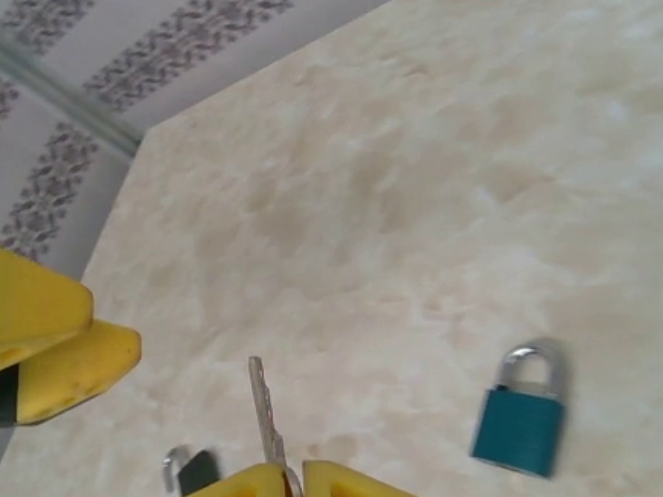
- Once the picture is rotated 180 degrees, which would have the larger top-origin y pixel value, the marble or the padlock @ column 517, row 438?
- The marble
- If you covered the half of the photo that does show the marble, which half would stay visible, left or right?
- Left
